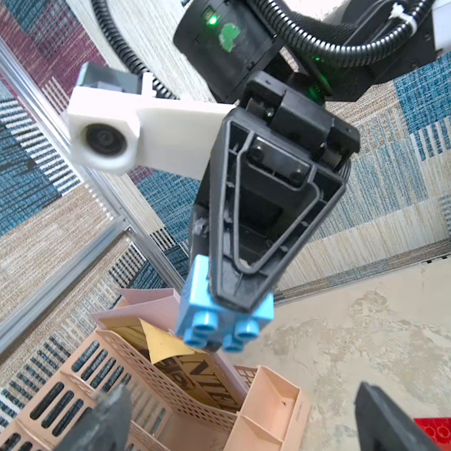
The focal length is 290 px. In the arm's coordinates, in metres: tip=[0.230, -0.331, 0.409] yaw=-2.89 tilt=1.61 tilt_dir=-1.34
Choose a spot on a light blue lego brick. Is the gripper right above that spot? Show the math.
Light blue lego brick: at (223, 318)
Where the gripper would land: below the picture
Offset right in the picture ~ -0.003 m
Offset up in the picture ~ 0.025 m
Picture right, in the arm's axes = (cos(yaw), sin(yaw)) = (cos(-2.89), sin(-2.89)) = (-0.969, -0.249)
Picture up, in the arm's axes = (-sin(yaw), cos(yaw)) = (0.249, -0.969)
Move = offset right * picture right + offset up * picture up = -0.003 * (-0.969, -0.249) + 0.025 * (0.249, -0.969) = (0.009, -0.023) m
Goal = tip + move = (0.230, -0.331) + (0.009, -0.023) = (0.239, -0.354) m
Length of the move = sqrt(0.009**2 + (-0.023)**2) = 0.025 m
Lined up (within 0.02 m)? 0.025 >= 0.02, so no
